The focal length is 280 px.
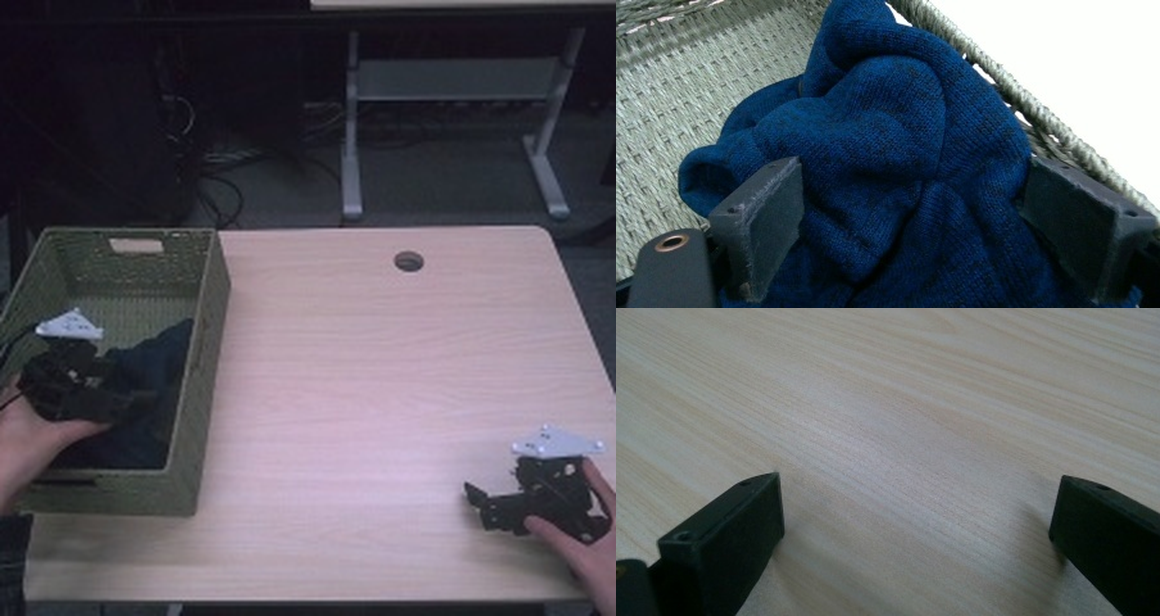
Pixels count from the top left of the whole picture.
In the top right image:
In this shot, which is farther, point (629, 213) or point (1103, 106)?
point (1103, 106)

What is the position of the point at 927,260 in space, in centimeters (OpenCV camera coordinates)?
(1.4, 3.6, 9.4)

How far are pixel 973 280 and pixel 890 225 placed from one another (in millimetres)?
31

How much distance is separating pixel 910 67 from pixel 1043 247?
0.07 metres

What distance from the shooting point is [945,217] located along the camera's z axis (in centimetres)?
9.4

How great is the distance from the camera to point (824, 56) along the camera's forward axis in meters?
0.13

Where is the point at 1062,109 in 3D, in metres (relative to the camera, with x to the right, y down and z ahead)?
(0.170, -0.042, 0.266)

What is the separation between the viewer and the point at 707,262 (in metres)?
0.06

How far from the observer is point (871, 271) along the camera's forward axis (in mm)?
94

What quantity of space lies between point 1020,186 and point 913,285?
0.160 ft

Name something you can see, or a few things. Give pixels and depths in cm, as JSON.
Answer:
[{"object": "crumpled blue knitted sweater", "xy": [892, 159], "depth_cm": 9.0}]

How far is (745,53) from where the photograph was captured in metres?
0.24

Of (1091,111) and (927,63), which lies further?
(1091,111)

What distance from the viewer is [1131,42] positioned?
1.038 ft

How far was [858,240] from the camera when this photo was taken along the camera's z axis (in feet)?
0.31

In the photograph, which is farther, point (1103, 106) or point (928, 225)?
point (1103, 106)

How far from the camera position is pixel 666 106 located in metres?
0.22
